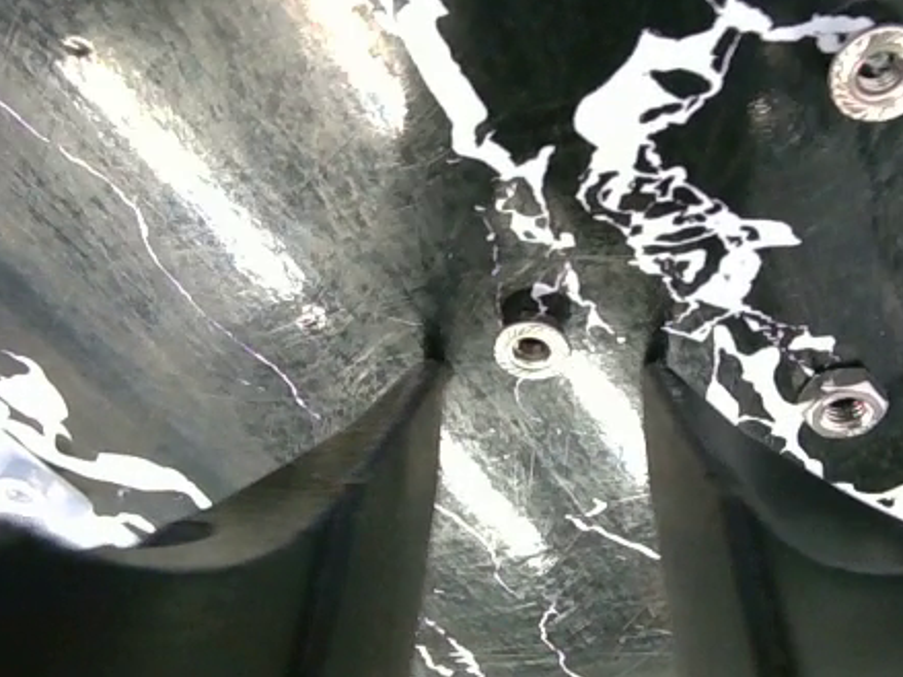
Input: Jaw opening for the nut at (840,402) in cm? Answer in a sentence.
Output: The estimated width of the nut at (840,402) is 1.4 cm.
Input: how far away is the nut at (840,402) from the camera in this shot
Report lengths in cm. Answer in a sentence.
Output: The camera is separated from the nut at (840,402) by 14.9 cm.
